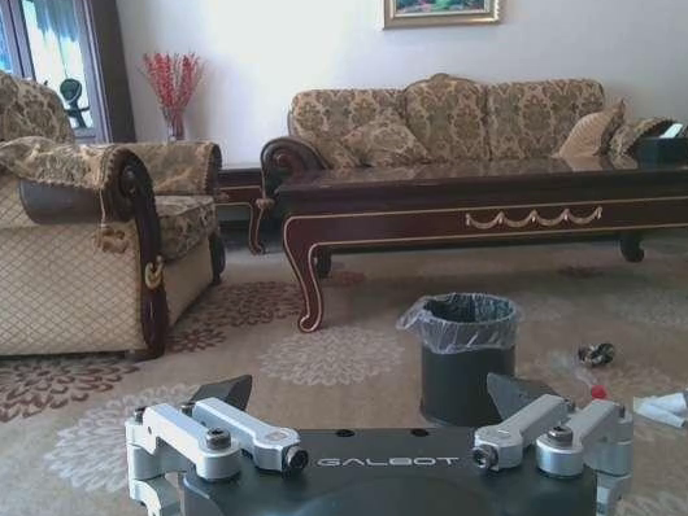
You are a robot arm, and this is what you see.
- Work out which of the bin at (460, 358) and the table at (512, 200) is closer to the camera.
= bin
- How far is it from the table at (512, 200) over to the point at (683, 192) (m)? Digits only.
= 0.6
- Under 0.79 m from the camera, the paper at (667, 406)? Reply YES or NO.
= NO
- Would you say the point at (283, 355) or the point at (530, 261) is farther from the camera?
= point at (530, 261)
